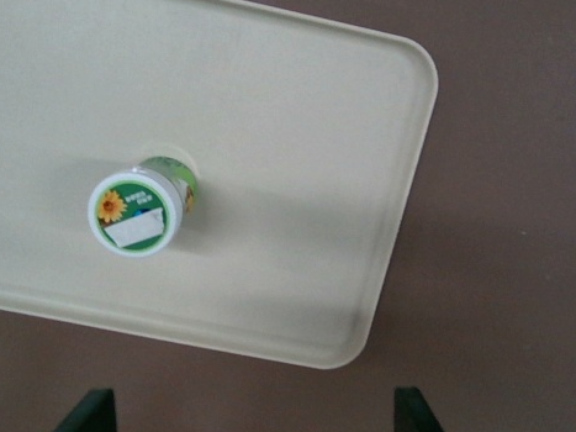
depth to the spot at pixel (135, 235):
11.4in
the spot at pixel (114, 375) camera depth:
16.2in
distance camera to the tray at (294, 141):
14.3in
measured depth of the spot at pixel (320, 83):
13.9in
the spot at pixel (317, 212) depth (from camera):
14.8in
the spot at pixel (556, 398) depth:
16.8in
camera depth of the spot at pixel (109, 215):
11.3in
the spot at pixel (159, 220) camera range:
11.4in
